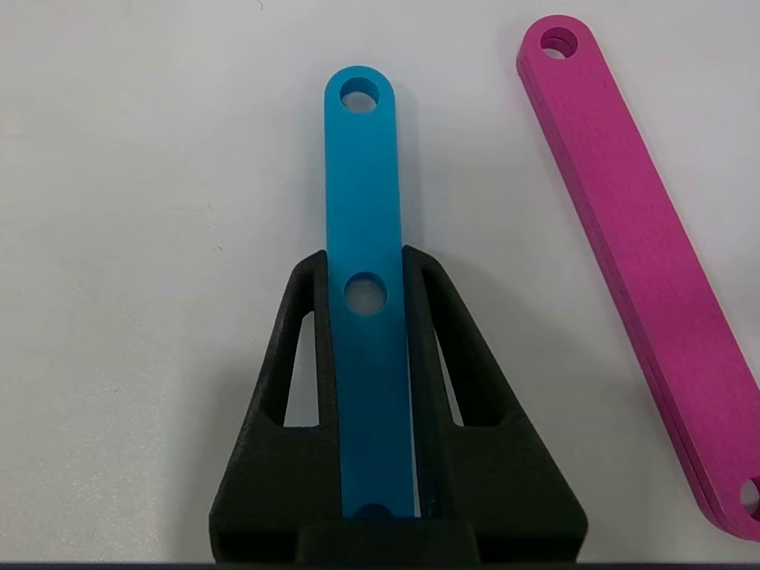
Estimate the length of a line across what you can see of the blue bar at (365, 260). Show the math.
True size ~ 10.4 cm
Endpoints: (354, 66), (379, 506)
Size in pixels = sqrt((379 - 354)**2 + (506 - 66)**2) = 441 px
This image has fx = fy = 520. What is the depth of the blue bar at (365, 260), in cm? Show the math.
Depth = focal length * true size / size in pixels = 520 * 10.4 / 441 = 12.3 cm
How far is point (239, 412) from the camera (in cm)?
12.2
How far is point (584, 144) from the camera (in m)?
0.12
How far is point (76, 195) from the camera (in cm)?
13.6
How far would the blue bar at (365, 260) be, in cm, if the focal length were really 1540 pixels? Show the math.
Depth = focal length * true size / size in pixels = 1540 * 10.4 / 441 = 36.3 cm
